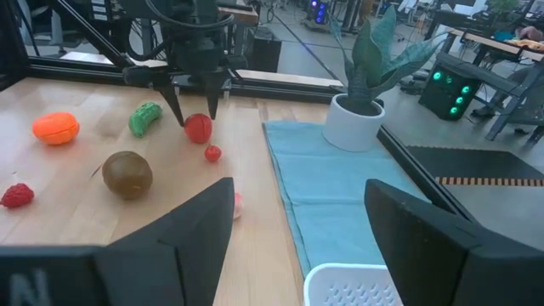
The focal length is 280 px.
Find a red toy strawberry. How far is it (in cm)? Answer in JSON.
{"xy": [18, 196], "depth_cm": 29.4}
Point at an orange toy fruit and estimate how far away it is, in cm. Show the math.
Pixel: (55, 127)
Opposite edges: (56, 112), (56, 144)
Apparent size = 144 - 112 = 32 px
Real size ≈ 4.5 cm
Distance = focal length × real size / apparent size = 280 × 4.5 / 32 = 39.4 cm
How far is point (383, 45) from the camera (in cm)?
43.5
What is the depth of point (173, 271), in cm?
6.2
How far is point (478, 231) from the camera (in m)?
0.065
